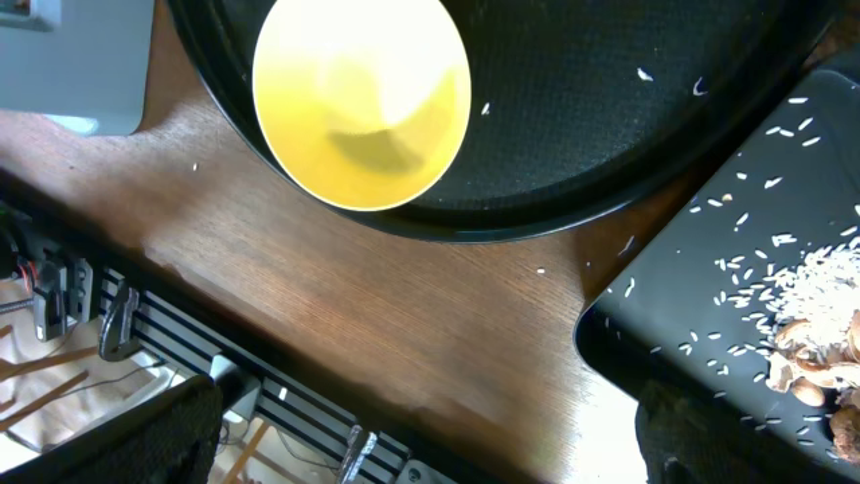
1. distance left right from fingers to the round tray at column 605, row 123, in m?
Right 0.095 meters.
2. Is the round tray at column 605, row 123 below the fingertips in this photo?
No.
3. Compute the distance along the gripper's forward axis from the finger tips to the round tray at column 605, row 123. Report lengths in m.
0.168 meters.
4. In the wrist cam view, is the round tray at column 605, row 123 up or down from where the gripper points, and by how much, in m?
Up 0.032 meters.
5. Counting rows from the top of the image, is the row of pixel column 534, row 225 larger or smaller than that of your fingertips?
Smaller.
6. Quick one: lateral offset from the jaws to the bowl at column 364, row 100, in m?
Left 0.038 meters.
